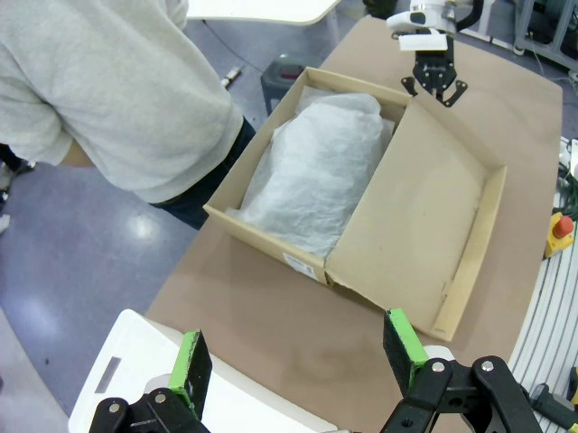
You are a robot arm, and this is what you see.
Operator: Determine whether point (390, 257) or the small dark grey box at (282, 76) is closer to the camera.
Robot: Point (390, 257) sits closer.
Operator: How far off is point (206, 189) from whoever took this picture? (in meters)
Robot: Looks like 0.799 meters.
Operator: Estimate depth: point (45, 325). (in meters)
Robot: About 1.694 meters from the camera.
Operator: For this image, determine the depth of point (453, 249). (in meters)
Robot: It's 0.501 meters away.
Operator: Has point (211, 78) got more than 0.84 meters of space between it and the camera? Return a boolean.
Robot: false
